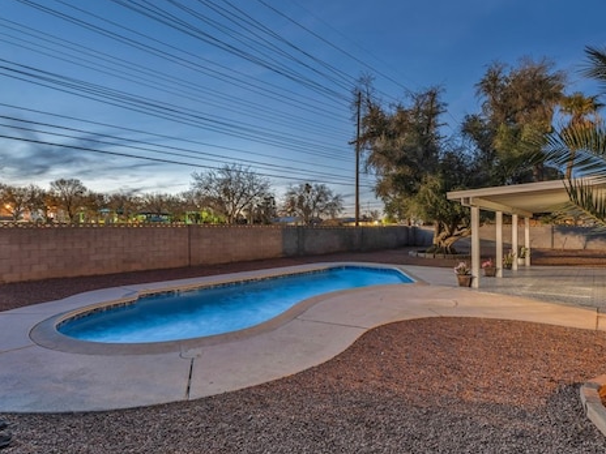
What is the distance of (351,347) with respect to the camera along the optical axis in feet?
17.0

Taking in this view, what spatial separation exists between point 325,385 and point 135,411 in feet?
6.03

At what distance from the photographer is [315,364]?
15.0 ft

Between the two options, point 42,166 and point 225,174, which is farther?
point 225,174

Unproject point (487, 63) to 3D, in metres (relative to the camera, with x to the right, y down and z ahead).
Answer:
(9.84, -8.69, 19.77)

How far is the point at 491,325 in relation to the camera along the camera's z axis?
623 centimetres

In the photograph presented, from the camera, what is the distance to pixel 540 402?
3407 mm

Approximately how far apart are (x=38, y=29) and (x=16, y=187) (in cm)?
1413

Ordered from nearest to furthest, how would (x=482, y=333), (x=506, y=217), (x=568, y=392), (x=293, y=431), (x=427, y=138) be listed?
(x=293, y=431) → (x=568, y=392) → (x=482, y=333) → (x=427, y=138) → (x=506, y=217)

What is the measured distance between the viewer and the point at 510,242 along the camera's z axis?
24.1m

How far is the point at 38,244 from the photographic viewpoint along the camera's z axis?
1120 centimetres

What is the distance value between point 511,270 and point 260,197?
16647 millimetres

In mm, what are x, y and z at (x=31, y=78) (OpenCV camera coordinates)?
(-8051, -4403, 11479)

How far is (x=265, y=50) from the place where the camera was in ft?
55.5

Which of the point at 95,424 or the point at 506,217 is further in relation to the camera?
the point at 506,217

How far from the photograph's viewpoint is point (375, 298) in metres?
8.60

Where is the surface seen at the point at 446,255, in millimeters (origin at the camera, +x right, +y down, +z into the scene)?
(7260, 1435, 18725)

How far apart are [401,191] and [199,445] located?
1687 centimetres

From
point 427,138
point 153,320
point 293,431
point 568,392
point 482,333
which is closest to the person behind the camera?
point 293,431

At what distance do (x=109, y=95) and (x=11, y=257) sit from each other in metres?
6.51

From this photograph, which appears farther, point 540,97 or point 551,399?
point 540,97

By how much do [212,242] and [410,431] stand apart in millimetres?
13591

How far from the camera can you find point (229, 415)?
3.29m
